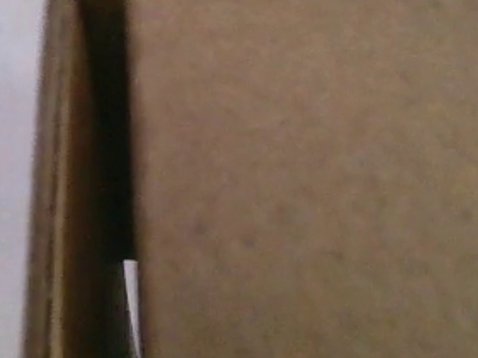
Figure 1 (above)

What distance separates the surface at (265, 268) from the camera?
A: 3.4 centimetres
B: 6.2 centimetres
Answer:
B: 6.2 centimetres
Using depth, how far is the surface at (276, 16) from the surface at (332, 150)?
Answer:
1.9 centimetres
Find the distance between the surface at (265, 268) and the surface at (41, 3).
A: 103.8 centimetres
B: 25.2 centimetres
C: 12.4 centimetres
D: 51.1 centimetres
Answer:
B: 25.2 centimetres
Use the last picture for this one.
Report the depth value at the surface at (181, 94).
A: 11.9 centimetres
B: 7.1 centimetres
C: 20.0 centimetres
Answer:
B: 7.1 centimetres
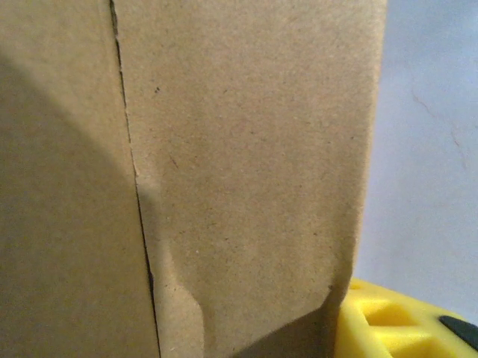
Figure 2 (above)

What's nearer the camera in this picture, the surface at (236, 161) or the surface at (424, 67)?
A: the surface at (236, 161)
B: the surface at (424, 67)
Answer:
A: the surface at (236, 161)
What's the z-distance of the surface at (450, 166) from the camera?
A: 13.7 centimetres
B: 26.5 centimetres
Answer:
B: 26.5 centimetres
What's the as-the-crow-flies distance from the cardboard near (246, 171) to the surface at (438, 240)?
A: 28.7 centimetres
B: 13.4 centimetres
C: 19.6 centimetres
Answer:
A: 28.7 centimetres
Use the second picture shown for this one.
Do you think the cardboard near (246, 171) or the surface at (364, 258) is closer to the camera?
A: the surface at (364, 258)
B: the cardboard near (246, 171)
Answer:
B: the cardboard near (246, 171)
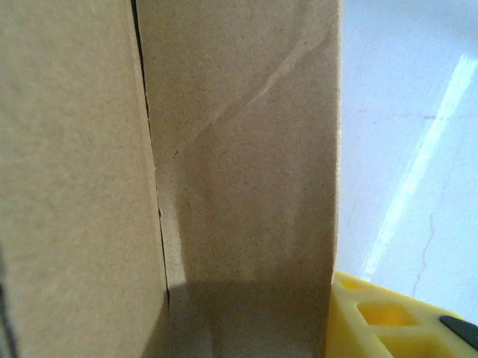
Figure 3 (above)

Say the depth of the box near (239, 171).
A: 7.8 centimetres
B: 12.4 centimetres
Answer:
A: 7.8 centimetres
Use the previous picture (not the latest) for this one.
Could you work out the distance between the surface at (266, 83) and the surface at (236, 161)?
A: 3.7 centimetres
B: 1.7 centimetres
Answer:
B: 1.7 centimetres
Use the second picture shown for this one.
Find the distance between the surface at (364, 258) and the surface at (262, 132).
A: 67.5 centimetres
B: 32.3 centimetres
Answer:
B: 32.3 centimetres
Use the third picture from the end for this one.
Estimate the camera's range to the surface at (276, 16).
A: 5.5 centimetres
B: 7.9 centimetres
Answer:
B: 7.9 centimetres
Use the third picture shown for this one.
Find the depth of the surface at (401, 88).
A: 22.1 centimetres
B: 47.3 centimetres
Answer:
A: 22.1 centimetres
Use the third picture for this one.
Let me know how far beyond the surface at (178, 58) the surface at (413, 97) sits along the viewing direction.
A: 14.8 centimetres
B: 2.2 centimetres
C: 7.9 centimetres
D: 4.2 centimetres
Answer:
A: 14.8 centimetres
